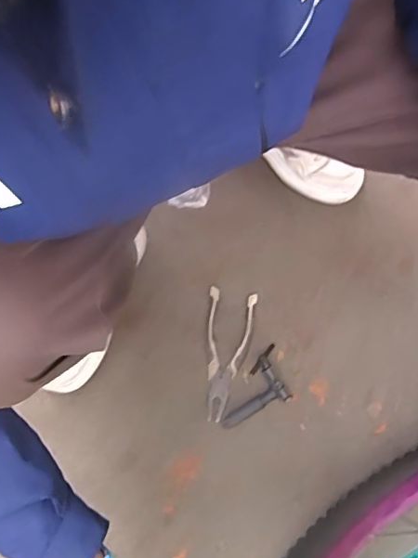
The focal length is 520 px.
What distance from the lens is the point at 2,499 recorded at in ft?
1.324

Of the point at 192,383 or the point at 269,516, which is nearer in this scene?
the point at 269,516

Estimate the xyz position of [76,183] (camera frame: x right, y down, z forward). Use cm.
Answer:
(-6.6, -4.6, 27.4)

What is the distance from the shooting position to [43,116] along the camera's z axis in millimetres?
235

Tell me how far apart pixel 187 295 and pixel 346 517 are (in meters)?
0.386

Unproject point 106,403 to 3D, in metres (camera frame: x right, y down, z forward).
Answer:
(-0.149, 0.185, 0.747)

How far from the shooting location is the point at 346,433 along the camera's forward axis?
70.5cm

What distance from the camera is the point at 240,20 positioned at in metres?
0.235

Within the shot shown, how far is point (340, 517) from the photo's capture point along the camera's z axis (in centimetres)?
60.6

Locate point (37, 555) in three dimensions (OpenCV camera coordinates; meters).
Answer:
(-0.150, 0.244, 0.432)

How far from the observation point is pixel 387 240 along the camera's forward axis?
0.808 meters

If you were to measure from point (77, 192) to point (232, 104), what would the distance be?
9.0 centimetres

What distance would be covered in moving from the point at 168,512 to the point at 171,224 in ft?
1.401

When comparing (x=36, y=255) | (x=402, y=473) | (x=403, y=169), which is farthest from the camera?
(x=402, y=473)

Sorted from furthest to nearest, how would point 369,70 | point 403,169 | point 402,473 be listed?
point 402,473 > point 403,169 > point 369,70

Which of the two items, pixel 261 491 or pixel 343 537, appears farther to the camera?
pixel 261 491

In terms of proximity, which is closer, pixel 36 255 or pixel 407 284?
pixel 36 255

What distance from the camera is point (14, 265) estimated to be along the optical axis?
324 millimetres

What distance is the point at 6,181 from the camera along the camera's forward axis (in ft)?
0.859

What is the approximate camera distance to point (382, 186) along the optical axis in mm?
835

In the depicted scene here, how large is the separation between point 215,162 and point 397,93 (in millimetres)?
210

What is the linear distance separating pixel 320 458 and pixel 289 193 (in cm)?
40.6

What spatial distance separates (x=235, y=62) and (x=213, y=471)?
0.585m
